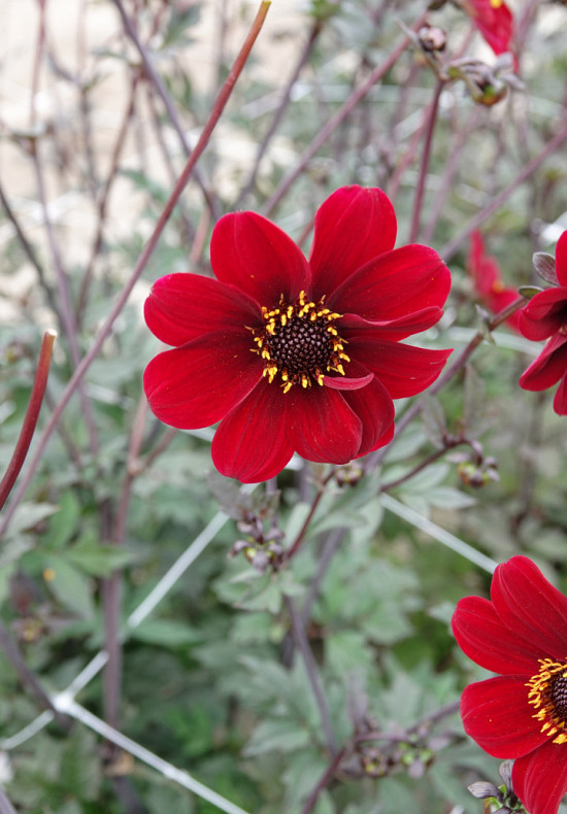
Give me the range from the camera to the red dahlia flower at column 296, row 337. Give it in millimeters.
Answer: 324 millimeters
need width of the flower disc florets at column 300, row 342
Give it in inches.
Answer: 1.1 inches
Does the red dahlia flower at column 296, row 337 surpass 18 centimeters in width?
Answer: no
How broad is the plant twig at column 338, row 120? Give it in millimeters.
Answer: 4 millimeters
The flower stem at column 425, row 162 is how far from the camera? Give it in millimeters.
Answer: 384 millimeters
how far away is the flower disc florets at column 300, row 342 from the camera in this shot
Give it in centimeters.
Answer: 32.4 centimeters
